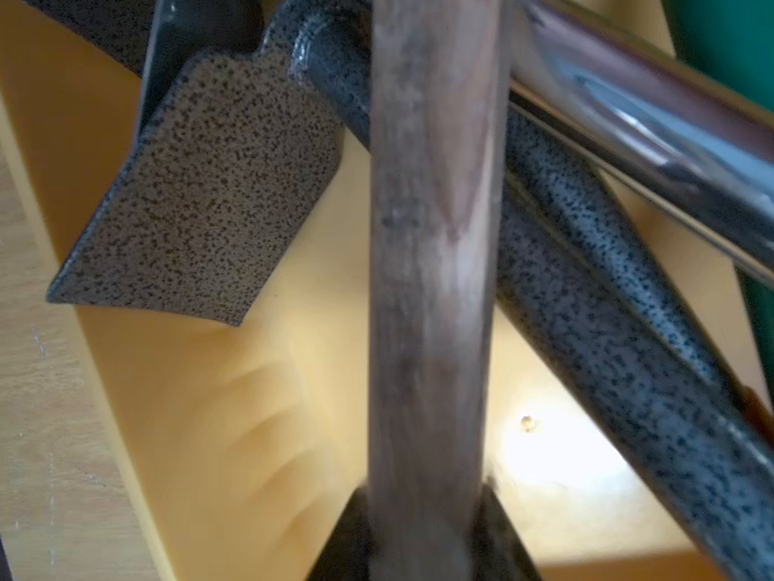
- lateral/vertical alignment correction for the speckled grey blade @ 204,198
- left 6.9 centimetres; up 5.8 centimetres
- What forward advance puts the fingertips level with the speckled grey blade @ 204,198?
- approximately 5.9 centimetres
